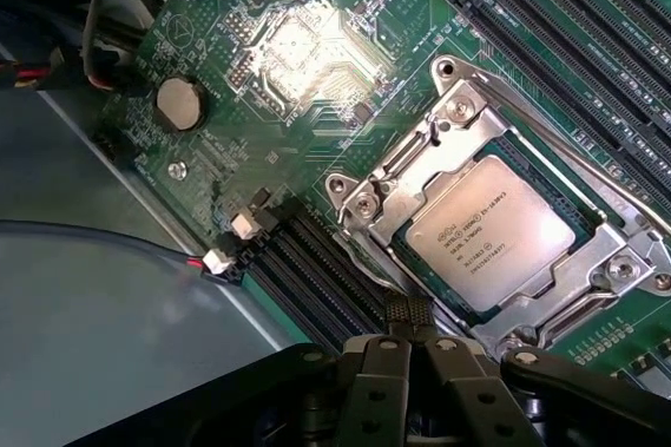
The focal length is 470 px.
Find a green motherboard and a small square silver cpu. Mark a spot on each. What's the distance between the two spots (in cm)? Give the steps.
Green motherboard: at (309, 64), depth: about 16.3 cm
Small square silver cpu: at (491, 234), depth: about 14.7 cm
Difference in the image plane: about 8.3 cm
Depth difference = 16.3 - 14.7 = 1.6 cm
Total distance = sqrt(difference in the image plane^2 + depth difference^2) = sqrt(8.3^2 + 1.6^2) = 8.5 cm
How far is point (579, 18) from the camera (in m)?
0.132
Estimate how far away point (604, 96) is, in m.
0.134
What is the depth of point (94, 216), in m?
0.169
